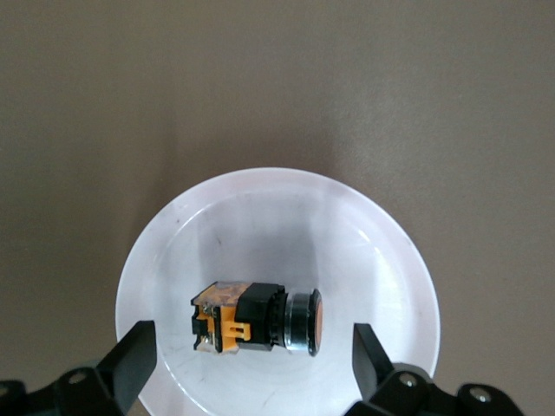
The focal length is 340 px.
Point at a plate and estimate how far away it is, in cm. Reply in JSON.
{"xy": [293, 229], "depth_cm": 19.9}
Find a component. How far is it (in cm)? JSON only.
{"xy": [238, 315], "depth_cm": 17.3}
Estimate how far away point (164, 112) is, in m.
0.201
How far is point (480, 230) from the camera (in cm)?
19.4
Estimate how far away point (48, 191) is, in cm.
21.2
